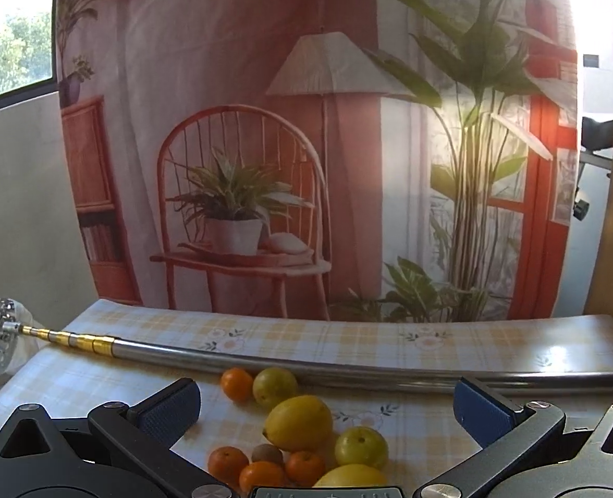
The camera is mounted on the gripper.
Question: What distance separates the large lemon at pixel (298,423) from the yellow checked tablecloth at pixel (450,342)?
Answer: 26.2 cm

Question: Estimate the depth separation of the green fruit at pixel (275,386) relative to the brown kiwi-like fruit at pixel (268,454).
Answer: 6.6 cm

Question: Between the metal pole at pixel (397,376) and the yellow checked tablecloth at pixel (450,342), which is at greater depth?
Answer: the yellow checked tablecloth

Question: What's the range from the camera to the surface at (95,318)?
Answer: 61.2 cm

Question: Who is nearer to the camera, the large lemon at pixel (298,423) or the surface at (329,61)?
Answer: the large lemon at pixel (298,423)

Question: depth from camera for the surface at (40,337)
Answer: 53.3 cm

